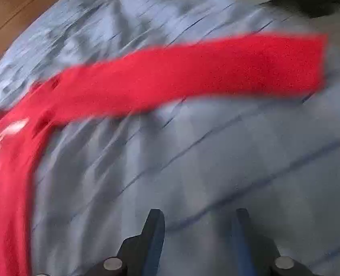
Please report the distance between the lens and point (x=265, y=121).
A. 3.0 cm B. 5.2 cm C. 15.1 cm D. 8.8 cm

C

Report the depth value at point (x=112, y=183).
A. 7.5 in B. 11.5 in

A

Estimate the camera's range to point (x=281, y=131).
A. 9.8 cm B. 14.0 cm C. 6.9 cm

B

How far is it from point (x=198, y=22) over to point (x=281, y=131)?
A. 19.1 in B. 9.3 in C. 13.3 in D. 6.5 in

B

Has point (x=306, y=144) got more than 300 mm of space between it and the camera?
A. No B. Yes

A

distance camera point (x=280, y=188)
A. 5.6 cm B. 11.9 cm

B

